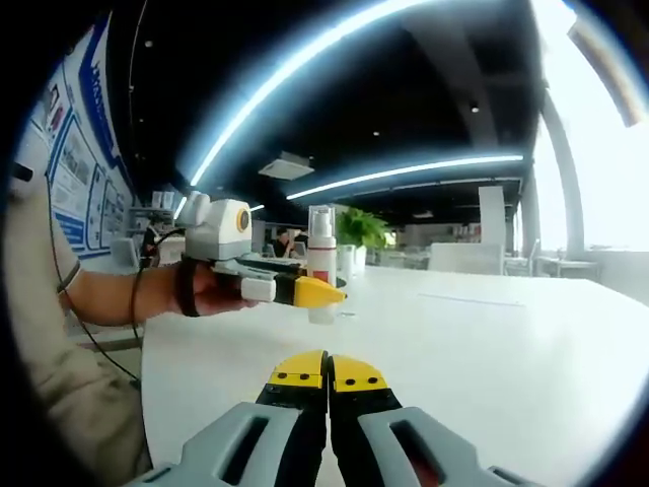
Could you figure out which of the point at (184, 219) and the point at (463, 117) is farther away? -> the point at (463, 117)
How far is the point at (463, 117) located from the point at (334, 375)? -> 322.1 cm
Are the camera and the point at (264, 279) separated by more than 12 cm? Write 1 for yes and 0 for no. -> 1
